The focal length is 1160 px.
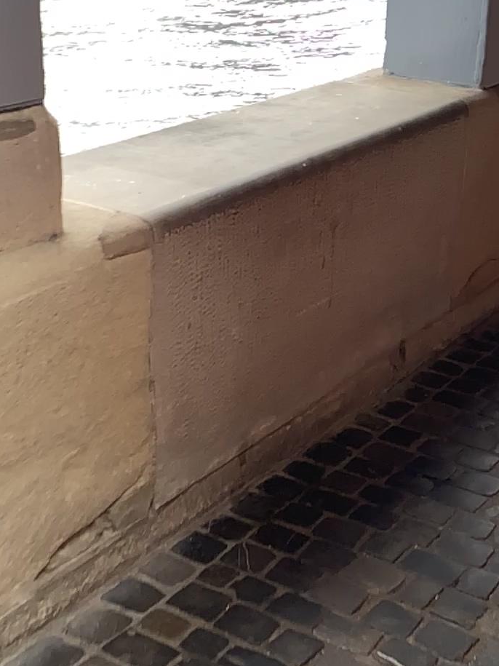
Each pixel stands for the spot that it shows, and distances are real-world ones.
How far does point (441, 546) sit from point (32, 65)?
1.23 meters

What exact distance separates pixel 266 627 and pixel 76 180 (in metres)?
0.91

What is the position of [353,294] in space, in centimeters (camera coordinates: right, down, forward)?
(25, -9, 277)

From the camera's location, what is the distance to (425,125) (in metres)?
2.85

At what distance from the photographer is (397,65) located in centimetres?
326

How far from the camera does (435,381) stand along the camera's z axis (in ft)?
10.1

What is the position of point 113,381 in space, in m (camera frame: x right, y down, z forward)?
(-0.25, 0.09, 2.11)

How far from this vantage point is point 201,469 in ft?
7.95

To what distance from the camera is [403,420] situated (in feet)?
9.45

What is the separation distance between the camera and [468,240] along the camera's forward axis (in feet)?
10.7

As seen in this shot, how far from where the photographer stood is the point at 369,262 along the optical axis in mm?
2797

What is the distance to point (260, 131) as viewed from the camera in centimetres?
266

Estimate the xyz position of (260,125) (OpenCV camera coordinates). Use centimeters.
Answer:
(3, -48, 270)

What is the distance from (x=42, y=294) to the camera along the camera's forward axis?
6.25 ft
